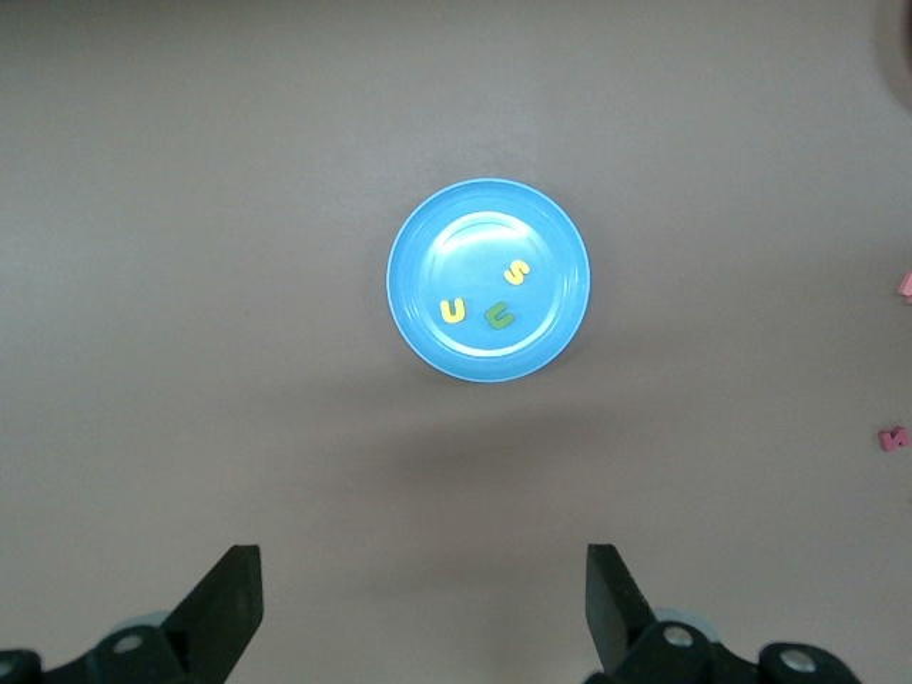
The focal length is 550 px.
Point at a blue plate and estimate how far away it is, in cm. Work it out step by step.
Location: (426, 270)
Endpoints: (386, 280), (590, 280)
Size in pixels = 590 - 386 = 204 px
Physical size ≈ 19.8 cm
Distance = focal length * physical size / size in pixels = 550 * 19.8 / 204 = 53.4 cm
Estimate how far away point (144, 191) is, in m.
0.55
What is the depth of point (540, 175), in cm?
54.3
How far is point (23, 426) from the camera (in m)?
0.59
